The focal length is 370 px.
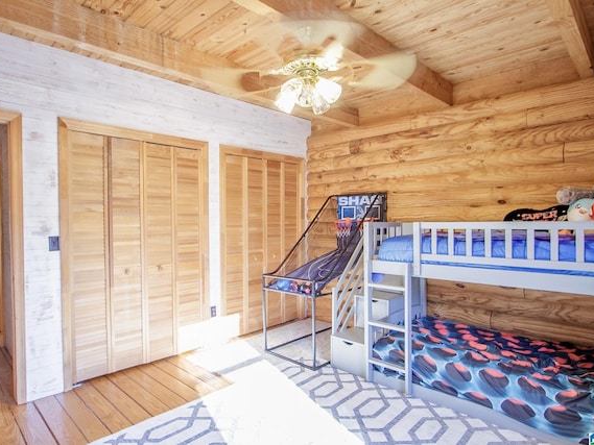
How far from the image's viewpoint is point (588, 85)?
2783 millimetres

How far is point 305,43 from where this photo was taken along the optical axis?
2.12 metres

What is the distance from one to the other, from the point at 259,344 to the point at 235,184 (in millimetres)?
1675

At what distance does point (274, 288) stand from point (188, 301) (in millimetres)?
839

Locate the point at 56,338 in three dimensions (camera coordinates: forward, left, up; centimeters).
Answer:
(267, 179, -86)

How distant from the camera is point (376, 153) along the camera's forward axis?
4013 mm

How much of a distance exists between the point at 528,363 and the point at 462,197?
151cm

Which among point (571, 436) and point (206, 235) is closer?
point (571, 436)

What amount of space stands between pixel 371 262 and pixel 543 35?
197 centimetres

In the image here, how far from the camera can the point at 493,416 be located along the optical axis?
2.30 metres

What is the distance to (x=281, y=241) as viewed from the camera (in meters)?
4.39

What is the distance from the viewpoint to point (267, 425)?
7.51 ft

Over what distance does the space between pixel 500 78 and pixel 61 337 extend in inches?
164

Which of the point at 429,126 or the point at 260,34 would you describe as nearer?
the point at 260,34

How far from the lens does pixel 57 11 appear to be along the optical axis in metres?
2.02

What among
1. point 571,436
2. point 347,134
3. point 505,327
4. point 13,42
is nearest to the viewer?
point 571,436

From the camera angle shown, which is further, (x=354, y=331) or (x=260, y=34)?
(x=354, y=331)

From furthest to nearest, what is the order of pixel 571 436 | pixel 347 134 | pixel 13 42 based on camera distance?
pixel 347 134, pixel 13 42, pixel 571 436

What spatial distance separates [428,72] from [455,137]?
27.0 inches

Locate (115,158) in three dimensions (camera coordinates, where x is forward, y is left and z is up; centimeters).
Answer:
(298, 151, 53)

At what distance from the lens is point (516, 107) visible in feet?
10.2

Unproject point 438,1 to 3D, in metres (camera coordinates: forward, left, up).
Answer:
(2.12, -0.81, 1.27)

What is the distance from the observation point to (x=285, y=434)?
7.24 ft
